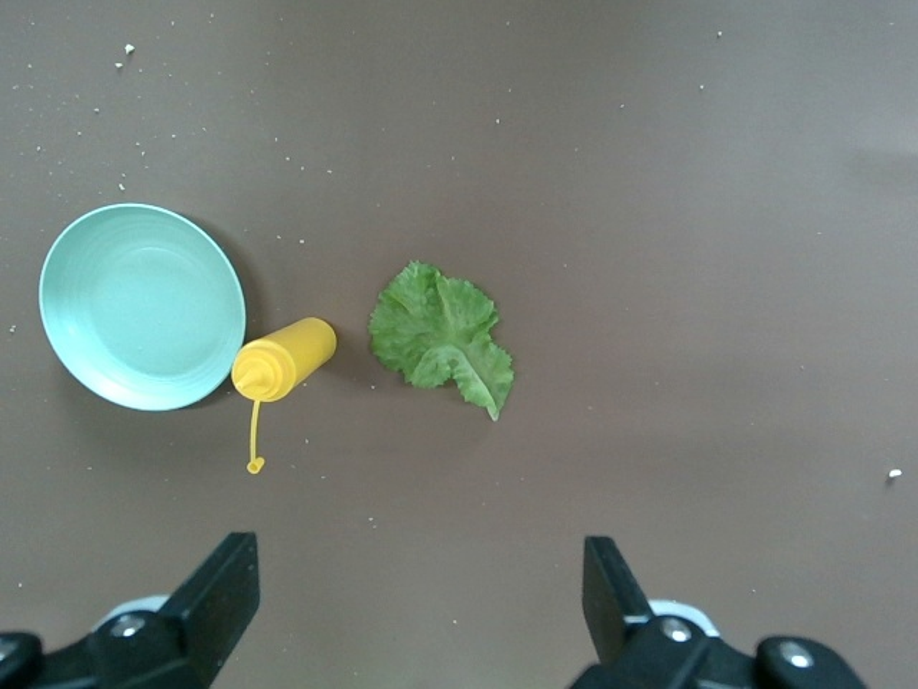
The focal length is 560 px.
### Between the claim that the yellow squeeze bottle at (276,362) is further left than the green lettuce leaf and the claim that the green lettuce leaf is further left than the yellow squeeze bottle at (276,362), which is mistaken, the first claim or the second claim?
the second claim

### Would the yellow squeeze bottle at (276,362) get closer to the centre if the camera's view shifted right?
no

